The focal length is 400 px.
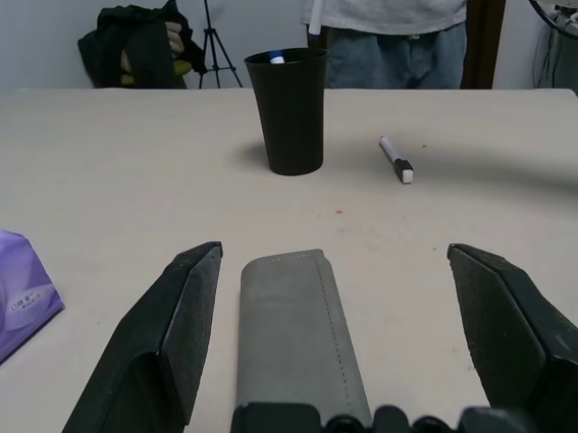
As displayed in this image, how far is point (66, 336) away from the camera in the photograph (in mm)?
252

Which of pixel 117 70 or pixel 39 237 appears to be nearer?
pixel 39 237

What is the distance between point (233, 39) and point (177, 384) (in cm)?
237.5

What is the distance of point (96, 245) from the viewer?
0.341 metres

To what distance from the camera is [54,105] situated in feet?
2.705

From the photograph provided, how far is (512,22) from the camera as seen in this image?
67.40 inches

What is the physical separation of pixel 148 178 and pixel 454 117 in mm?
394

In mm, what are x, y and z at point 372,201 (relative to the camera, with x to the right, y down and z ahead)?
(75, -14, 357)

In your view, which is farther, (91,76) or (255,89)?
(91,76)

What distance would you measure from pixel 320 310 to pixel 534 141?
14.27 inches

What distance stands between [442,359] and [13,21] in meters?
1.700

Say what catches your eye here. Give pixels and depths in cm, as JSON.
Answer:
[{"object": "person", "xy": [388, 13], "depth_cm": 75.5}]

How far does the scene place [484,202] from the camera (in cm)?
33.5

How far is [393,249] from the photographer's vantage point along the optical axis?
0.965ft

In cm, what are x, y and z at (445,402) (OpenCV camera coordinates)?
(7.5, 8.9, 18.7)

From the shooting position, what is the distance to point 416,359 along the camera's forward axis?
0.691 ft

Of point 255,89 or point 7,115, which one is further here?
point 7,115

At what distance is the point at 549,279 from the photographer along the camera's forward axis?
24.9 centimetres
